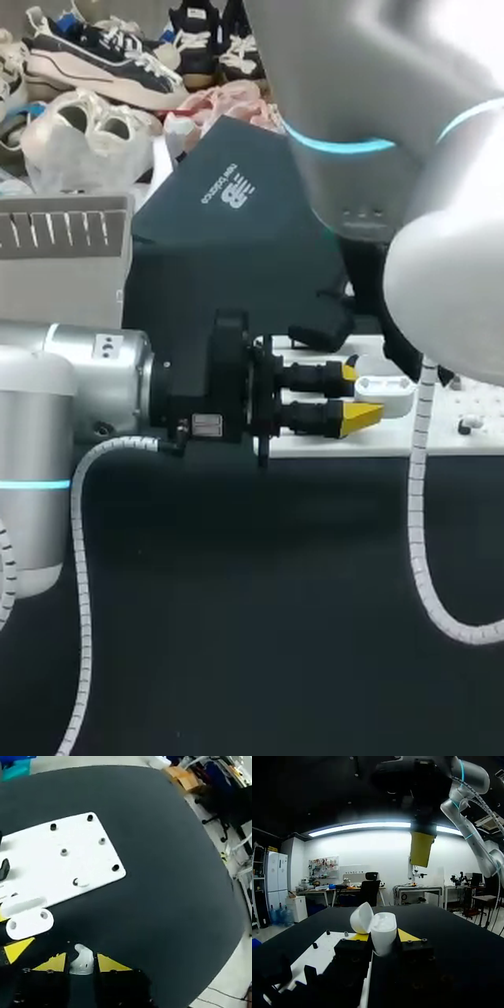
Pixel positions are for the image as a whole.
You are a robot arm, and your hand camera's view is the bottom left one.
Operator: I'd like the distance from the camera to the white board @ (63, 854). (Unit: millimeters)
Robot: 287 mm
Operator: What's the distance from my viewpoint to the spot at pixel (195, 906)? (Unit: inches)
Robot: 15.8 in
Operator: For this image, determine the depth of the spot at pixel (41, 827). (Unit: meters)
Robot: 0.289 m
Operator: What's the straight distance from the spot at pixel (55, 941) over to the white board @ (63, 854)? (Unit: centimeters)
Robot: 15.5 cm
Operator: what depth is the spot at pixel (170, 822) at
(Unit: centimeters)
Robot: 45.4 cm
